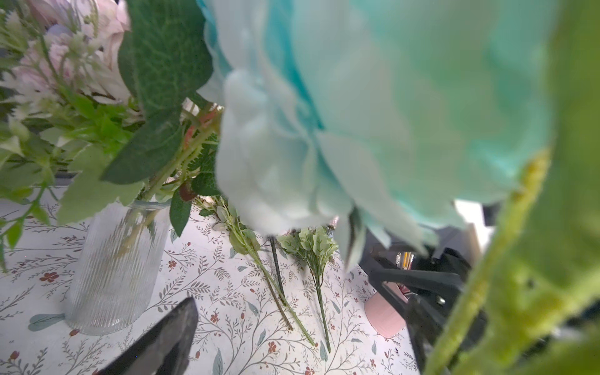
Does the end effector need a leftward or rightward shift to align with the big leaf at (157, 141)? left
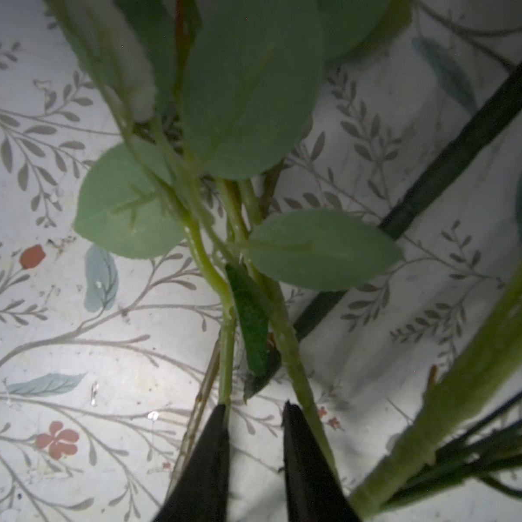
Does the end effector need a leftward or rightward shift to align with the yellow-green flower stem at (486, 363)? right
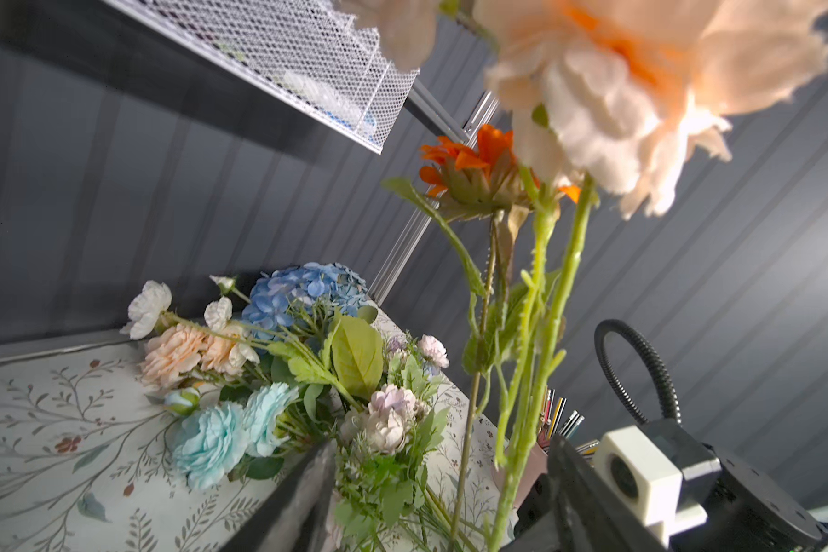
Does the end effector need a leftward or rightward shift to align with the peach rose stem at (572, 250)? right
